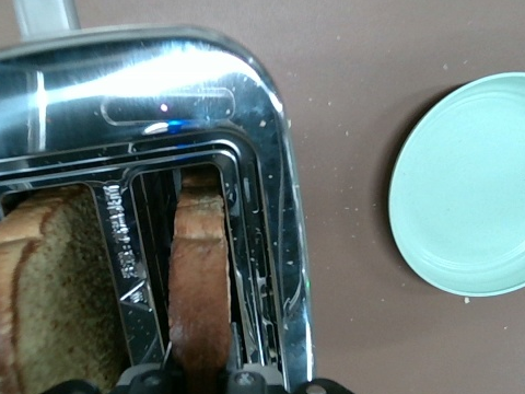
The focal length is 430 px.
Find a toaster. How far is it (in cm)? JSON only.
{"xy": [116, 128], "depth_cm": 16.1}
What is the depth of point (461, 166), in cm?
37.5
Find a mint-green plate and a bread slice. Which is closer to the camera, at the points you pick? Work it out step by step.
Mint-green plate: pixel (487, 186), depth ≈ 38.2 cm
Bread slice: pixel (201, 280), depth ≈ 13.0 cm
Depths: 13.0 < 38.2
Closer: bread slice
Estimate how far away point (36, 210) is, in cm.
16.5
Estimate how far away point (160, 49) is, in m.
0.159
